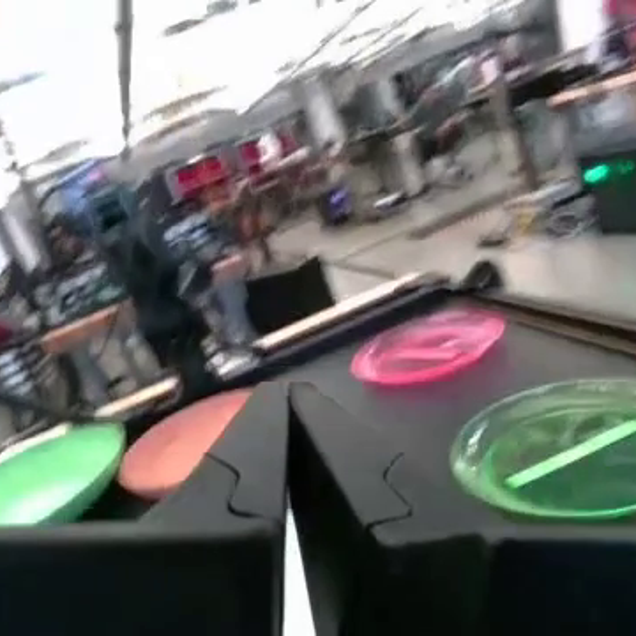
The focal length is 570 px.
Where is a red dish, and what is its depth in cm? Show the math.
Location: (424, 350)
Edges: (353, 374), (504, 324)
Apparent span = sqrt((504 - 353)^2 + (374 - 324)^2) = 159 px
Real span ≈ 16.8 cm
Depth = focal length * real span / apparent span = 570 * 16.8 / 159 = 60.2 cm
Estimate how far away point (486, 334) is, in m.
0.601
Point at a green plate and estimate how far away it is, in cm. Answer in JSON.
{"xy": [41, 486], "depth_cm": 68.3}
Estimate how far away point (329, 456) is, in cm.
7.9
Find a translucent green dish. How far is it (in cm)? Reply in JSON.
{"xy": [585, 449], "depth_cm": 37.9}
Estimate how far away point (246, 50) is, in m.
4.710
